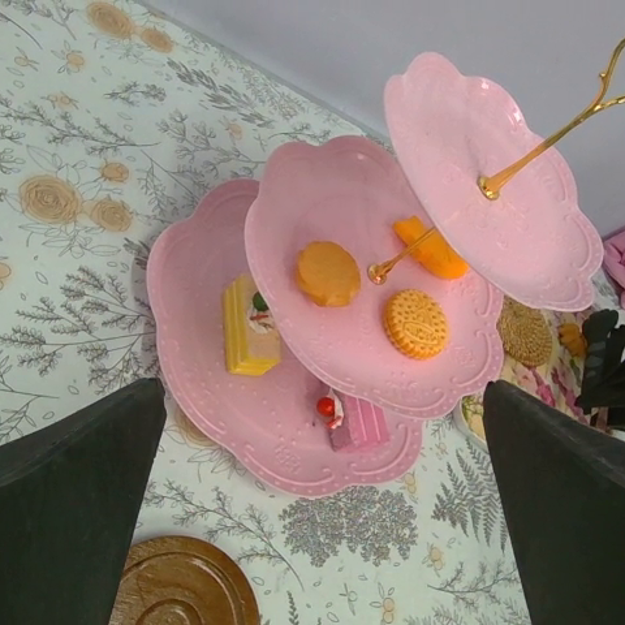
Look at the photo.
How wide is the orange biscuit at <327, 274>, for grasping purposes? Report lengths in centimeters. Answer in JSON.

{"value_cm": 3.9}

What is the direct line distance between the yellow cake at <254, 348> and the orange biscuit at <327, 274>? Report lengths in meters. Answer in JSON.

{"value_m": 0.084}

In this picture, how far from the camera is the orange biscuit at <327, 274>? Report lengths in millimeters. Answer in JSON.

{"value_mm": 330}

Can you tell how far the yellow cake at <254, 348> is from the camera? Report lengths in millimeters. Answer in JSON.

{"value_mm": 379}

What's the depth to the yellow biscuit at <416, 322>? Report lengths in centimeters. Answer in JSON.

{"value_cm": 35.9}

